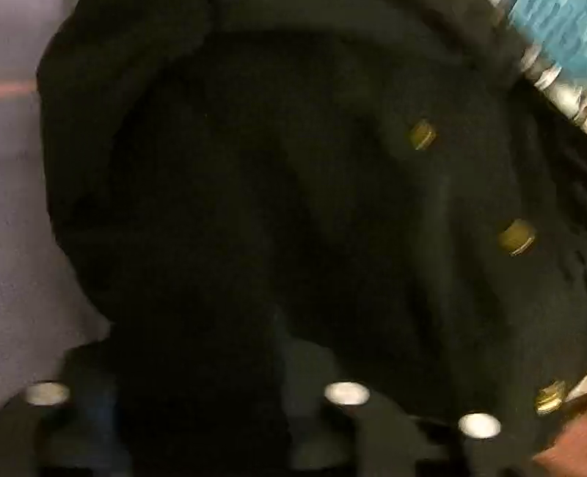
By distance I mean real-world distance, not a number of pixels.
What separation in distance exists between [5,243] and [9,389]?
0.139ft

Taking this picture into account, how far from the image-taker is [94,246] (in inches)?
4.59

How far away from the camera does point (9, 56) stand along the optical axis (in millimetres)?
138

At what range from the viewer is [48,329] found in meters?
0.107

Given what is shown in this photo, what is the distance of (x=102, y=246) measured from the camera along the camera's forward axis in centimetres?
11.7

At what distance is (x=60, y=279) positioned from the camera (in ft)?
0.378

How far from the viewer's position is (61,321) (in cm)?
11.0

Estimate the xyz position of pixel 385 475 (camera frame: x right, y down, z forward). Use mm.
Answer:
(16, 37, 64)

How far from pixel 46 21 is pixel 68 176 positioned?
91mm

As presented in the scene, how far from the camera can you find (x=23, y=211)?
117 mm

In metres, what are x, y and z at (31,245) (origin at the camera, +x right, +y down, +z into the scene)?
(-0.074, 0.003, 0.114)

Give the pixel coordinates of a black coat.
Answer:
(266, 133)

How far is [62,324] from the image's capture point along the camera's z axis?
11.0cm

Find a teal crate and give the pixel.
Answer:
(567,30)
